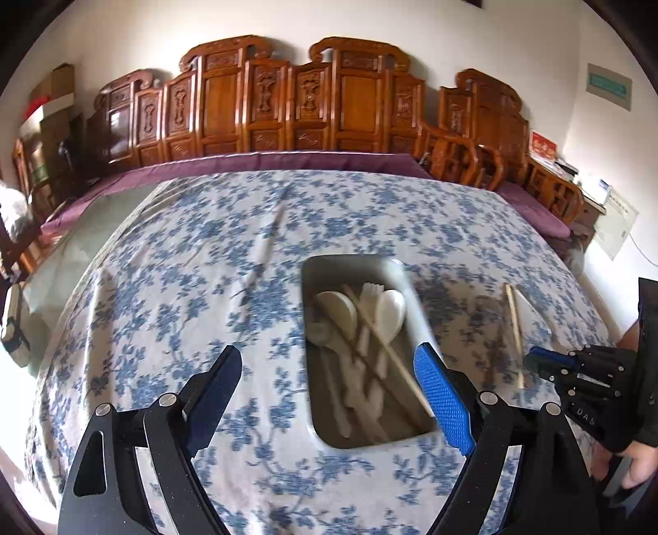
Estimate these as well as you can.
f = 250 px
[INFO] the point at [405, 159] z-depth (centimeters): 110
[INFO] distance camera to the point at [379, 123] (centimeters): 108
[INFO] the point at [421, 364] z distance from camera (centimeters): 11
